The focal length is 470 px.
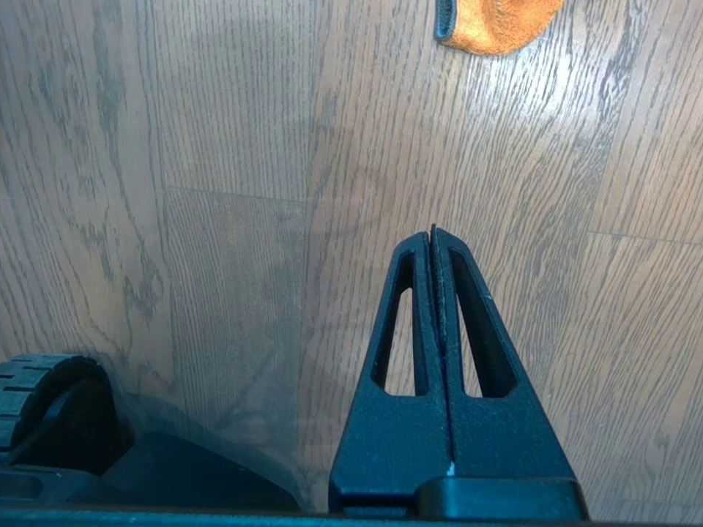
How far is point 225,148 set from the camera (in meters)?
0.41

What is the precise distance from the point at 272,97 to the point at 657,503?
0.62 m

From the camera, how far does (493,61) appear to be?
0.37m

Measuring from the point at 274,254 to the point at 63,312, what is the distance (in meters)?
0.23

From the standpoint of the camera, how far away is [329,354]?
18.98 inches

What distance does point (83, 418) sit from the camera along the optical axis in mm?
467

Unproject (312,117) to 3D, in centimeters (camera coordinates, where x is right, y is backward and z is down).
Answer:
(-3.3, -39.9, -12.3)

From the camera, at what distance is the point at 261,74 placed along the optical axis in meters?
0.39

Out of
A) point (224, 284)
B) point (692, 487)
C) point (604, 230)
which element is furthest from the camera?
point (692, 487)

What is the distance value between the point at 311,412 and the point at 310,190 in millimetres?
243

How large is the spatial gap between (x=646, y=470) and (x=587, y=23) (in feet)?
1.59

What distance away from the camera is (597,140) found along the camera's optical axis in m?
0.39

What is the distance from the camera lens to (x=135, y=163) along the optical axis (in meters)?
0.43

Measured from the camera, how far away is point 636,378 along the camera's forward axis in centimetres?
46.9

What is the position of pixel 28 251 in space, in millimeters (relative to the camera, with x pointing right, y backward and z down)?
(-310, -471, -12)

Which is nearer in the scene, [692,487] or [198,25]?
[198,25]

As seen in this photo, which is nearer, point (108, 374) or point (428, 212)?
point (428, 212)

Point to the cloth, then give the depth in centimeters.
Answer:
[496,25], 34.2 centimeters
